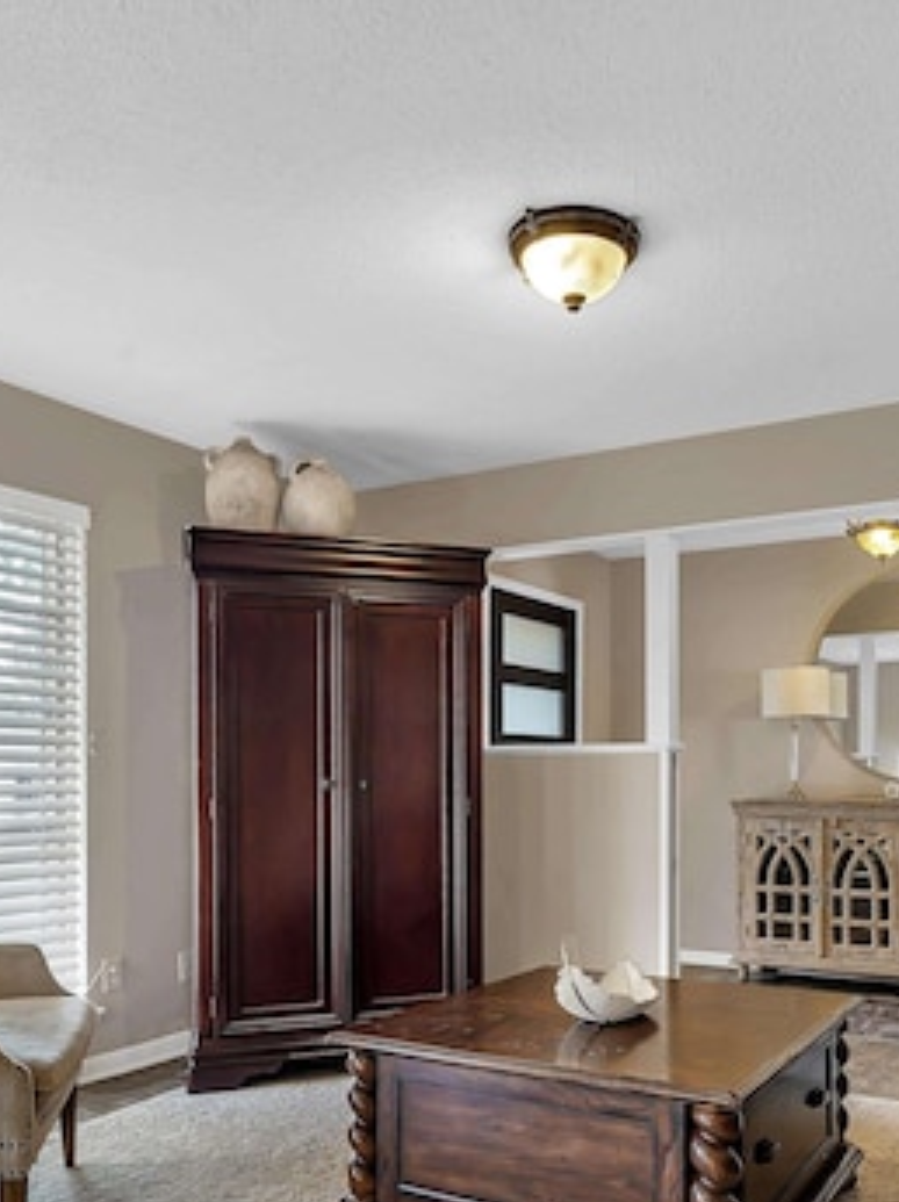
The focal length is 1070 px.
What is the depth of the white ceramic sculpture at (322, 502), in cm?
401.6
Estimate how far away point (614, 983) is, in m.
2.463
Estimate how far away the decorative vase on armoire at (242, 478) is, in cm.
393.1
